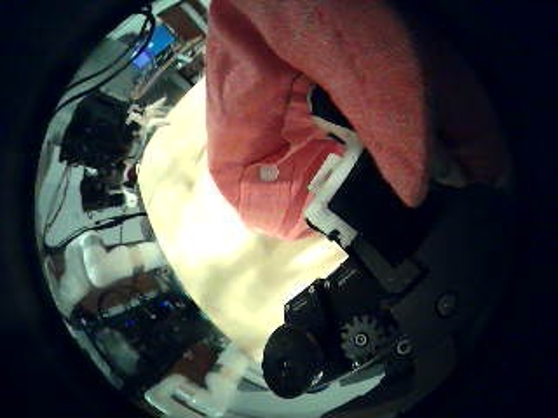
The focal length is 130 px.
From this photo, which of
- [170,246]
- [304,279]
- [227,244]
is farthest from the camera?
[170,246]

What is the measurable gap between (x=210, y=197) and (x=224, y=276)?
19.4cm

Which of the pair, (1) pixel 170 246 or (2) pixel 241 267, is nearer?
(2) pixel 241 267

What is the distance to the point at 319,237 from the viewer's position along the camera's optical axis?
0.780ft

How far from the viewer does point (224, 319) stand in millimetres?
280

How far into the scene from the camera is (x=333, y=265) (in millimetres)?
229

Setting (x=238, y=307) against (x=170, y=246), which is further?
(x=170, y=246)

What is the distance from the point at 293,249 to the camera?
249mm

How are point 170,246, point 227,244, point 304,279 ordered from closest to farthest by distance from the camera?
point 304,279 < point 227,244 < point 170,246

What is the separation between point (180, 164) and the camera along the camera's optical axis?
32.9 centimetres

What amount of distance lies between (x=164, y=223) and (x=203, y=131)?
12.16 inches

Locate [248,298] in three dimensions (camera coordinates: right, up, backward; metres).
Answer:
(-0.063, -0.220, -0.266)

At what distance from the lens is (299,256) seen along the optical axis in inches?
9.66

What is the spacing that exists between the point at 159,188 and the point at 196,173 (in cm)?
19.0

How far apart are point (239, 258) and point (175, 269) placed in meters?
0.257

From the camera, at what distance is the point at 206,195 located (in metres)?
0.301

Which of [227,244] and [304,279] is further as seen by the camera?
[227,244]

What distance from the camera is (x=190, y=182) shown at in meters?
0.316

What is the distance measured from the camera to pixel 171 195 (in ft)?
1.096

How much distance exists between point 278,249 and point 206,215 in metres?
0.190

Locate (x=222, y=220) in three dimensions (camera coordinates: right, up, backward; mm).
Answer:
(-121, -34, -288)

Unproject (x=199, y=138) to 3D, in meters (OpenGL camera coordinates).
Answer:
(-0.214, 0.191, -0.315)

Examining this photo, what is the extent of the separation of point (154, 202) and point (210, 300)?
375mm
